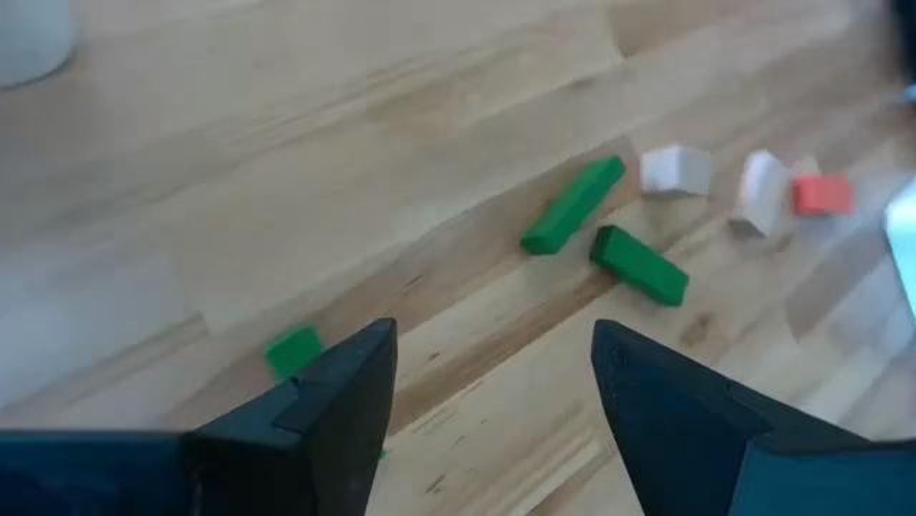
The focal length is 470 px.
Question: Seen by the camera, which item is not farther left, the red block at (822, 192) or the plain wood cube at (676, 172)? Answer in JSON.
Answer: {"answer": "the red block"}

Question: Starting your eye at the green bar block at (546, 237) in the image and moving it to the red block at (822, 192), does your gaze move left or right? Answer in JSON.
Answer: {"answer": "right"}

Question: Suppose the red block at (822, 192) and the green bar block at (546, 237) were shifted, keeping their distances from the camera, so it looked straight through both. Which would be in front, the green bar block at (546, 237) or the red block at (822, 192)? Answer in JSON.
Answer: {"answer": "the green bar block"}

